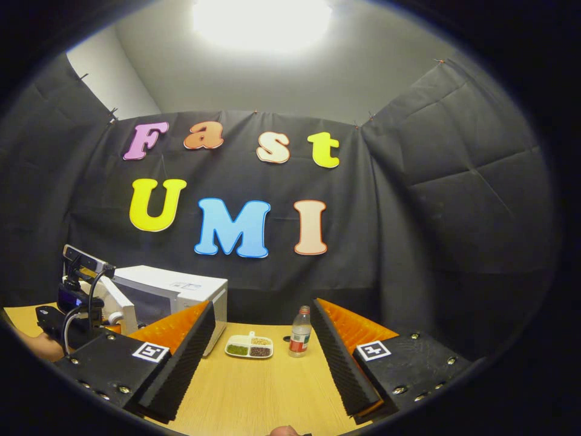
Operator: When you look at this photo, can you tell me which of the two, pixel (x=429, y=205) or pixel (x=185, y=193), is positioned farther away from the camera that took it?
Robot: Pixel (x=185, y=193)
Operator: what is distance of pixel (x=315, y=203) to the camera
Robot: 38.9 inches
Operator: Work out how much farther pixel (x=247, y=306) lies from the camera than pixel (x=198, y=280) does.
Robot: 8.2 inches
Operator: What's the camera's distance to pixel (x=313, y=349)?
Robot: 20.7 inches
